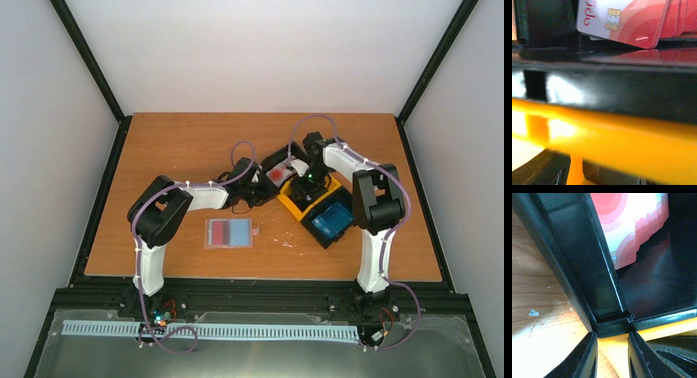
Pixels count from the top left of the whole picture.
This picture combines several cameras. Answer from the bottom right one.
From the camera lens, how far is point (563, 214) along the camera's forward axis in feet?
0.196

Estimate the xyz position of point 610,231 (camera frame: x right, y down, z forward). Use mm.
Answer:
(4, -39, 108)

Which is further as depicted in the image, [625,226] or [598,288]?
[625,226]

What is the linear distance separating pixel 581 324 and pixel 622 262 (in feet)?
0.202

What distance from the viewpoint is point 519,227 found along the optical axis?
8.0 cm

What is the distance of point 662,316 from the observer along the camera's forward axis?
8.4 centimetres

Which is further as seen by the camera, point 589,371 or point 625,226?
point 625,226

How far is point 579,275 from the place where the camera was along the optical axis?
0.073 m

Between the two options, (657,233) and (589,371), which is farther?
(657,233)

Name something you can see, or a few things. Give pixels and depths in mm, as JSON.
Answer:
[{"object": "red cards", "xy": [634, 227], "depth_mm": 127}]

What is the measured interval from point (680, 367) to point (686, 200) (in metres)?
0.175

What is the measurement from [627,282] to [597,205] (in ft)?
0.185

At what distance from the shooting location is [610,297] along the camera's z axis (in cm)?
8.1

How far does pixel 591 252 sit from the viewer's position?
68mm

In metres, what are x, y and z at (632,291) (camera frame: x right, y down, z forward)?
(0.020, 0.004, 0.105)

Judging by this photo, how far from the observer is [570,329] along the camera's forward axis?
0.118 meters

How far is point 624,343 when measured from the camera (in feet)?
0.318

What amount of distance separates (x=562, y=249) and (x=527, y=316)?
5.0 centimetres
